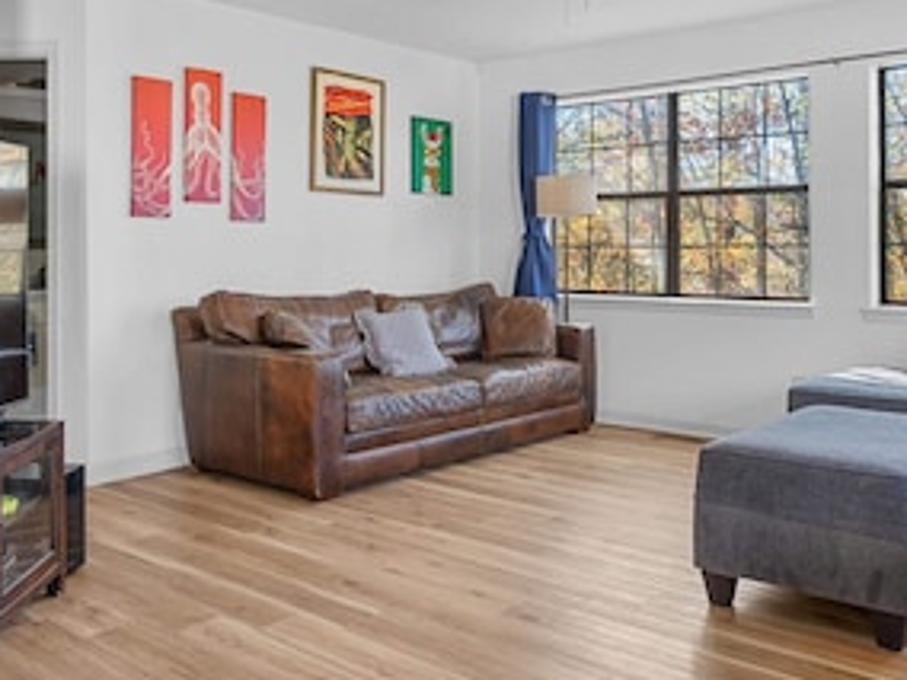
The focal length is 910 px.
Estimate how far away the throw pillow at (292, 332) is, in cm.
449.6
